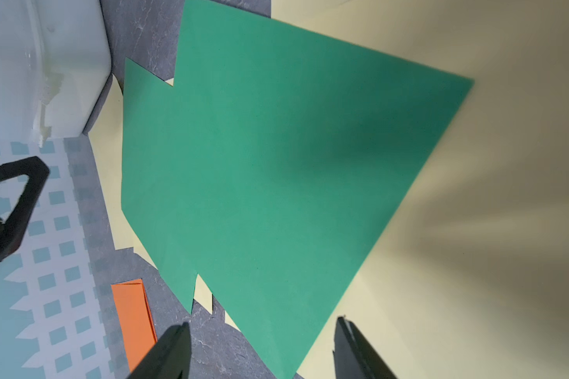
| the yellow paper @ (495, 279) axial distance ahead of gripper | 7 mm |
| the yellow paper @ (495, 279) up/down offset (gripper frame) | up 23 mm |
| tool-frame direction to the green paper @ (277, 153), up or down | up |
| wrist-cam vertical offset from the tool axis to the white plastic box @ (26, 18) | up 121 mm |
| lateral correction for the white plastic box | left |
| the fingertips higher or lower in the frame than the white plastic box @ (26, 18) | lower |
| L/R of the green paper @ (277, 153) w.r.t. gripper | right |
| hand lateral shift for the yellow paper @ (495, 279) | right 82 mm |
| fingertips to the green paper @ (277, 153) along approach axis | 85 mm |
